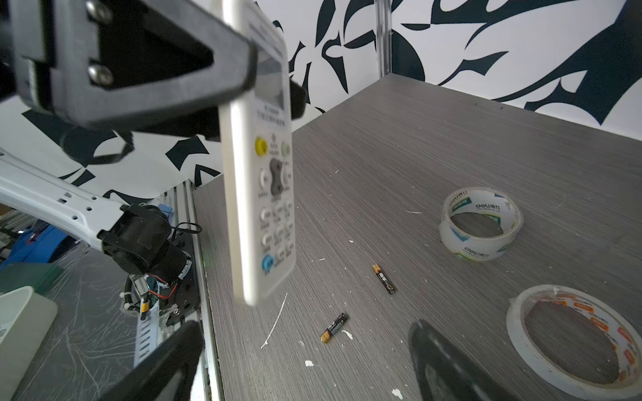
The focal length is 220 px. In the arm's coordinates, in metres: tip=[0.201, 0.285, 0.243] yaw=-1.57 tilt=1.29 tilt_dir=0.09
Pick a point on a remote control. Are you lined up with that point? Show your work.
Remote control: at (252, 119)
Going straight down, the gripper lands: below the picture
Gap right in the picture ≈ -0.003 m
Gap up in the picture ≈ 0.058 m
Picture right, in the arm's axes = (cos(yaw), sin(yaw)) = (cos(-1.57), sin(-1.57)) = (0.001, -1.000)
Picture up, in the arm's axes = (-sin(yaw), cos(yaw)) = (1.000, 0.001)
Move = gap right · picture right + gap up · picture up = -0.003 · (0.001, -1.000) + 0.058 · (1.000, 0.001) = (0.058, 0.003) m
Target = tip + move = (0.201, 0.285) + (0.058, 0.003) = (0.259, 0.288) m
Length of the move = √(0.058² + 0.003²) = 0.058 m
Lined up (within 0.02 m)? 0.058 ≥ 0.02, so no
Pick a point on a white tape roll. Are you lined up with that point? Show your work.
White tape roll: at (475, 199)
Going straight down, the gripper lands: below the picture
Gap right in the picture ≈ 0.206 m
Gap up in the picture ≈ 0.208 m
Picture right, in the arm's axes = (cos(yaw), sin(yaw)) = (cos(-1.57), sin(-1.57)) = (0.001, -1.000)
Picture up, in the arm's axes = (-sin(yaw), cos(yaw)) = (1.000, 0.001)
Move = gap right · picture right + gap up · picture up = 0.206 · (0.001, -1.000) + 0.208 · (1.000, 0.001) = (0.208, -0.206) m
Target = tip + move = (0.201, 0.285) + (0.208, -0.206) = (0.409, 0.079) m
Length of the move = √(0.208² + (-0.206)²) = 0.293 m
Lined up (within 0.02 m)? 0.293 ≥ 0.02, so no
